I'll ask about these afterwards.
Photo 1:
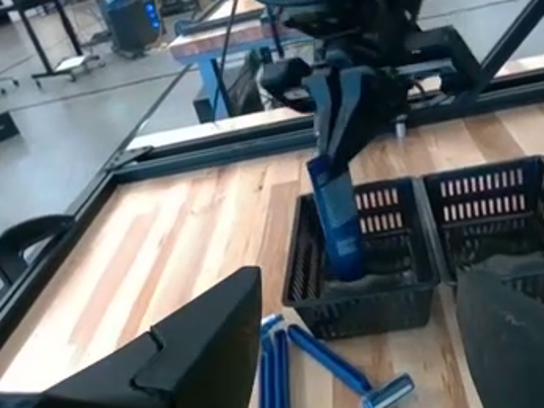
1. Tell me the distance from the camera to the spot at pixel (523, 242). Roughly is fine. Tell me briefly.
The depth is 0.42 m.
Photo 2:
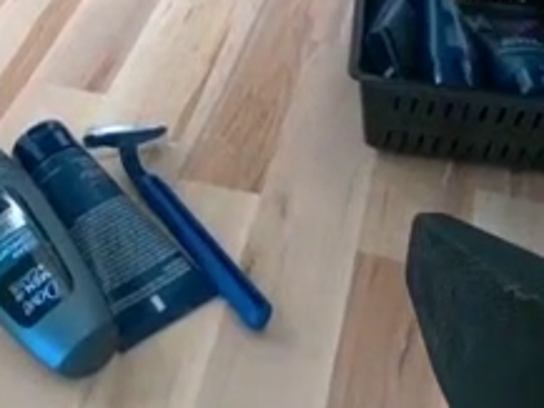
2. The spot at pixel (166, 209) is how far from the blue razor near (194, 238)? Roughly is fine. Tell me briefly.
My estimate is 0.02 m.
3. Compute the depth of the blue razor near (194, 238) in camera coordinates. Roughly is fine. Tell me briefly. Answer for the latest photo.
Roughly 0.33 m.
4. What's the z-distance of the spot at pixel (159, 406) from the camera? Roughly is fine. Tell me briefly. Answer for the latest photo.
The spot at pixel (159, 406) sits about 0.29 m away.
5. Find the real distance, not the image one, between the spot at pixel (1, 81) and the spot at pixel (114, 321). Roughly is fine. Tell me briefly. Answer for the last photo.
It comes to 0.17 m.
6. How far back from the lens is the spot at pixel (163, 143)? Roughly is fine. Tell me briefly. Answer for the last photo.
Depth: 0.38 m.
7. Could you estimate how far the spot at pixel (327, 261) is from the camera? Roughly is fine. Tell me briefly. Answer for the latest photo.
Close to 0.34 m.
